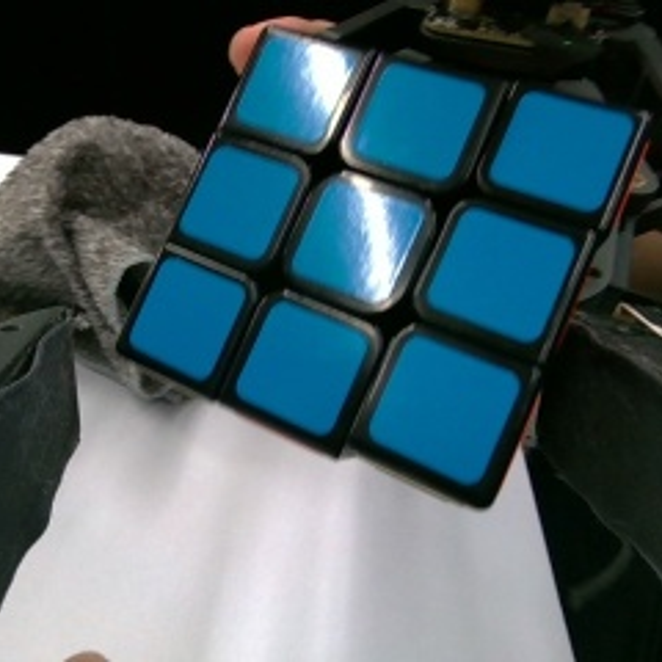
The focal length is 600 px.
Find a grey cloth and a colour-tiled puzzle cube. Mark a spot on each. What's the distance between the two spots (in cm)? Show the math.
Grey cloth: pixel (70, 224), depth ~ 27.0 cm
Colour-tiled puzzle cube: pixel (357, 299), depth ~ 9.6 cm
Gap in the image plane ~ 10.7 cm
Depth gap = 27.0 - 9.6 = 17.4 cm
Straight-line distance = sqrt(gap in the image plane**2 + depth gap**2) = sqrt(10.7**2 + 17.4**2) = 20.4 cm
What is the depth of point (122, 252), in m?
0.249
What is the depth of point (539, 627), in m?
0.204
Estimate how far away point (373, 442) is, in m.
0.094
